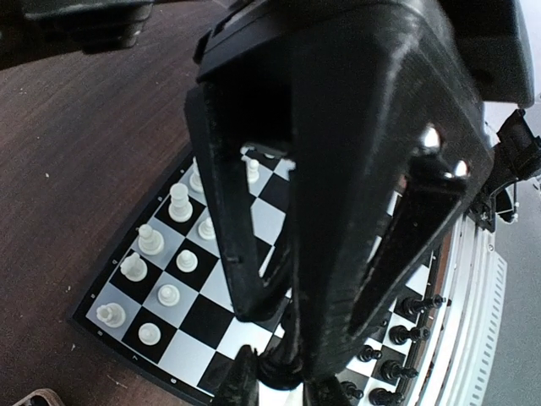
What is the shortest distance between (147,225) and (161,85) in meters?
0.184

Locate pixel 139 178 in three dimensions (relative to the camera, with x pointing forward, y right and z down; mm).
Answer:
(238, -126, -30)

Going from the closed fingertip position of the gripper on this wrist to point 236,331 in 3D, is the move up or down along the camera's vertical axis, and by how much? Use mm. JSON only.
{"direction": "down", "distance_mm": 36}

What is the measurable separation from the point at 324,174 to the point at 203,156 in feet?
0.156

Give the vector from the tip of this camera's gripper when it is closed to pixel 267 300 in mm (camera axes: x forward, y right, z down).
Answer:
(1, -5, -22)

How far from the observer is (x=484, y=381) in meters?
0.247

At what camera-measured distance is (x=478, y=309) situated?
11.25 inches

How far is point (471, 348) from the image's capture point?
0.855 ft

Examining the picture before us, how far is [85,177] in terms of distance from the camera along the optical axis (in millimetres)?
223

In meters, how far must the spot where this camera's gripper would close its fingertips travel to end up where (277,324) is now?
0.118

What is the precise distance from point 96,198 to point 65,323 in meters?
0.112

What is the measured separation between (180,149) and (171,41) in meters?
0.187

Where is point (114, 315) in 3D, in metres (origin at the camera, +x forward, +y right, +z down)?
(0.169, -0.115, 0.074)

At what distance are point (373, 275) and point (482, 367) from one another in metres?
0.340

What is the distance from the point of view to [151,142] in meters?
0.256

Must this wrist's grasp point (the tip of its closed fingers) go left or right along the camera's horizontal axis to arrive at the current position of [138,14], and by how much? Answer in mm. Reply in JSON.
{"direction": "left", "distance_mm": 30}

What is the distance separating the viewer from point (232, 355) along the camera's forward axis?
188 millimetres

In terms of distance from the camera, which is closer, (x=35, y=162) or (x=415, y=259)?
(x=415, y=259)

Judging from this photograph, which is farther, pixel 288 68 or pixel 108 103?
pixel 108 103

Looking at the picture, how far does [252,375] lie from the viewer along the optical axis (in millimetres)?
74

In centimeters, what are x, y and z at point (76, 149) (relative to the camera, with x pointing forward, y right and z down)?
(22.9, -19.9, -6.1)

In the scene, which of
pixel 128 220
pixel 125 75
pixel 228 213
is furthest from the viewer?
pixel 125 75

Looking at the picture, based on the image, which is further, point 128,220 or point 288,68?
point 128,220

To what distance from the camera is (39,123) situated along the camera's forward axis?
0.226 meters

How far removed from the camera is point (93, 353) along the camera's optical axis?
0.558 feet

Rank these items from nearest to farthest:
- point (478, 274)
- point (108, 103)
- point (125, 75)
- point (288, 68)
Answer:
point (288, 68) → point (108, 103) → point (125, 75) → point (478, 274)

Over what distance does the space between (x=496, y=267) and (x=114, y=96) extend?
0.545m
